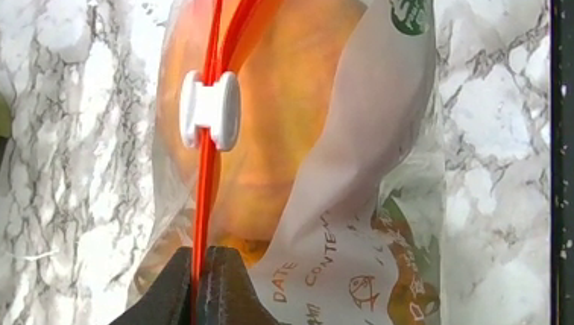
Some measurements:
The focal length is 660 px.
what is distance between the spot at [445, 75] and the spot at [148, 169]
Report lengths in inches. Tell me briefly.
Close to 7.5 inches.
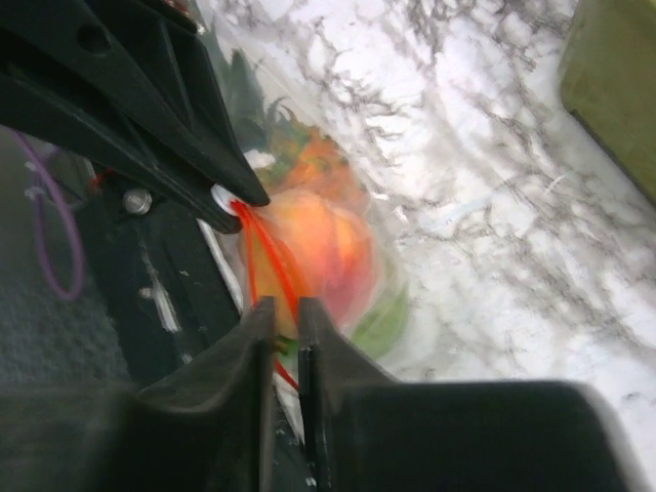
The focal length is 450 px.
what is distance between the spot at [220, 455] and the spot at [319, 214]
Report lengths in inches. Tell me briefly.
Close to 5.4 inches.
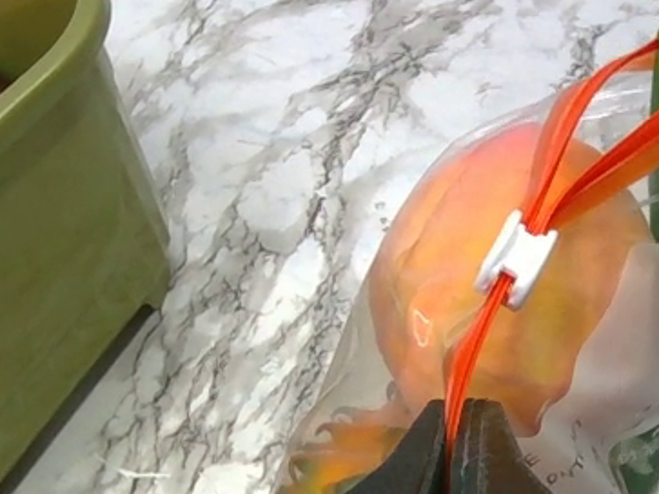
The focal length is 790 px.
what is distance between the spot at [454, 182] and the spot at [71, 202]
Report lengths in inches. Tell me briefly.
Close to 9.0 inches.
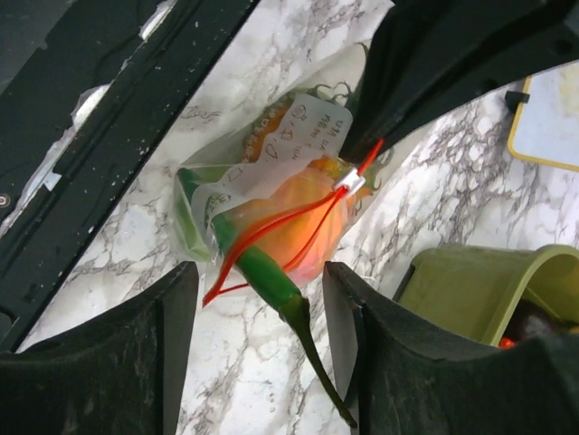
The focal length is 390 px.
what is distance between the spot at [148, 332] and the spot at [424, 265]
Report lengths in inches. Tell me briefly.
Close to 18.4 inches.
